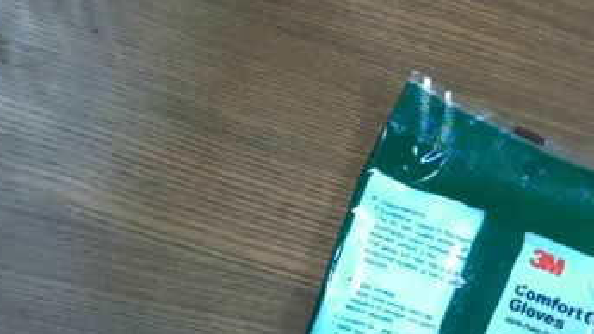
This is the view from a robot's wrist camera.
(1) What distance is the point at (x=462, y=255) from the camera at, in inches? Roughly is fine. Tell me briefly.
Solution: In camera coordinates, the point at (x=462, y=255) has a depth of 9 inches.
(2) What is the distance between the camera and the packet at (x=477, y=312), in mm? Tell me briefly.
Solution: Looking through the camera, the packet at (x=477, y=312) is about 226 millimeters away.
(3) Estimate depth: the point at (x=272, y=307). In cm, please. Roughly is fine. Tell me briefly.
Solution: The point at (x=272, y=307) sits 24 centimeters from the camera.
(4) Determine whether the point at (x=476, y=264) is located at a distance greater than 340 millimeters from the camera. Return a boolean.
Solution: False
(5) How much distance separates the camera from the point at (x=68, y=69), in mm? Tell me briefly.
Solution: The depth of the point at (x=68, y=69) is 240 millimeters.
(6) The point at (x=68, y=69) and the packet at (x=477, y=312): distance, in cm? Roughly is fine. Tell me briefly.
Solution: The 3D distance between the point at (x=68, y=69) and the packet at (x=477, y=312) comes to 19 centimeters.
